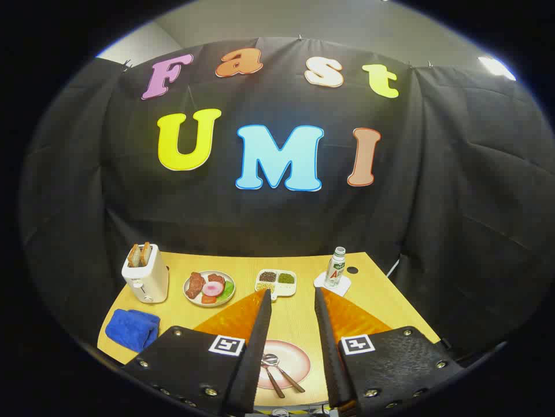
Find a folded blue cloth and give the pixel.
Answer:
[132, 329]

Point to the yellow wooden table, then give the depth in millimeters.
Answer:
(297,321), 509 millimeters

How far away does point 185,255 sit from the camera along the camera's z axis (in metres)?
0.863

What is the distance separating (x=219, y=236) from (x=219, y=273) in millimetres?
204

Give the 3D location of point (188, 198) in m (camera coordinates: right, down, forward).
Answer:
(-0.387, -0.050, 0.762)

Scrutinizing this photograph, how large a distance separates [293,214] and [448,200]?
0.766m

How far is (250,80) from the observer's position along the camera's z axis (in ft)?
1.936

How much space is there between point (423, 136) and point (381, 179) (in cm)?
39.3

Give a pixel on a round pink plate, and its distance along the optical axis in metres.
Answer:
(294, 354), 0.358 metres

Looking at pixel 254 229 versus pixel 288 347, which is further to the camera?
pixel 254 229

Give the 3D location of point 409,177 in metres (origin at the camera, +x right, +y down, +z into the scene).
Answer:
(0.665, -0.192, 0.790)

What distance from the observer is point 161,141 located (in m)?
0.647

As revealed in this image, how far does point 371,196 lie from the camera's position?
836 millimetres

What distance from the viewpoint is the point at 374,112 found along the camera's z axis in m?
0.677

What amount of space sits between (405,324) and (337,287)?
334 mm

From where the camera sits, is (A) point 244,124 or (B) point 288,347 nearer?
(B) point 288,347

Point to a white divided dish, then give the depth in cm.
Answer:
(275, 282), 69.4 cm

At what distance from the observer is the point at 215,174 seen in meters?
0.733

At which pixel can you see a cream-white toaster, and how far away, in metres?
(145, 273), 0.443 metres

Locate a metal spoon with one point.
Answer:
(272, 359)

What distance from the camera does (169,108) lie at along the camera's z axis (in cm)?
59.3

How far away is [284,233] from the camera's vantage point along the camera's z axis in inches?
34.04

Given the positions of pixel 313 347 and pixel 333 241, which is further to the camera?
pixel 333 241
